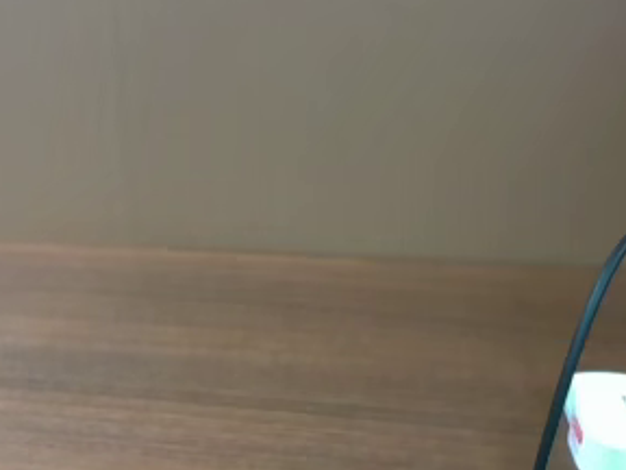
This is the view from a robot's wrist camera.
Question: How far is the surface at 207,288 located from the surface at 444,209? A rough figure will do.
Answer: 22 cm

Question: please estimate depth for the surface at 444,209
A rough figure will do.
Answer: 62 cm

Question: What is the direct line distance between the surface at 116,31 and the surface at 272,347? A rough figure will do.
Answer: 29 cm

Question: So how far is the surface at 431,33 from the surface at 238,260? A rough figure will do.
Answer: 25 cm

